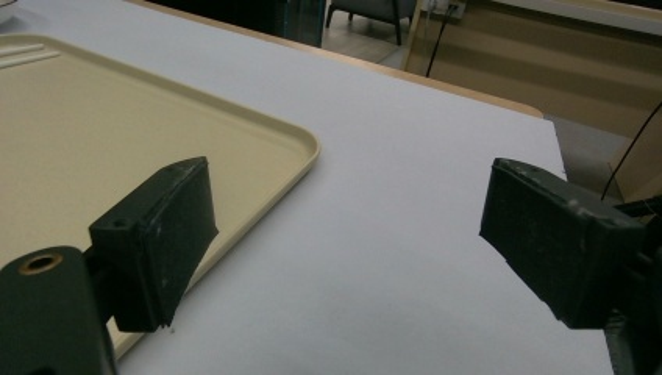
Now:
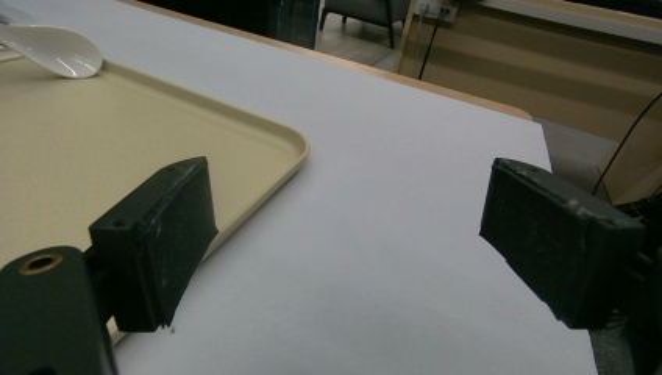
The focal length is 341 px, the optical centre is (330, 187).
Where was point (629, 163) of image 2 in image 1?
[642, 160]
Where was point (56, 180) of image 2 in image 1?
[72, 181]
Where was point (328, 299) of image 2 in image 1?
[341, 299]
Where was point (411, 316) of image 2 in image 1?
[423, 316]
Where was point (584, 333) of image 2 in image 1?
[600, 334]
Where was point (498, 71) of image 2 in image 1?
[507, 67]
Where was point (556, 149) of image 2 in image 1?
[568, 146]
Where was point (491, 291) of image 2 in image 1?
[503, 291]
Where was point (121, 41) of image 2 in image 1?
[131, 42]
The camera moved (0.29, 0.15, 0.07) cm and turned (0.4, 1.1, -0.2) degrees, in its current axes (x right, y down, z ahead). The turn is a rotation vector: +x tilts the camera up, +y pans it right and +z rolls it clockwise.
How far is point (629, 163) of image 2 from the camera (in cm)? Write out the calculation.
Same point in image 1: (642, 160)
Lens distortion: small
Without the rotation = (642, 160) rotated by (-0.4, -1.1, 0.2) degrees = (630, 164)
Disparity in x = 630 - 629 = 1 px, too small to triangulate
Depth by eye ~ 151.0 cm
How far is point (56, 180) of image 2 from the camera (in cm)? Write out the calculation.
Same point in image 1: (72, 181)
Lens distortion: small
Without the rotation = (72, 181) rotated by (-0.4, -1.1, 0.2) degrees = (62, 182)
Disparity in x = 62 - 56 = 6 px, too small to triangulate
Depth by eye ~ 20.8 cm
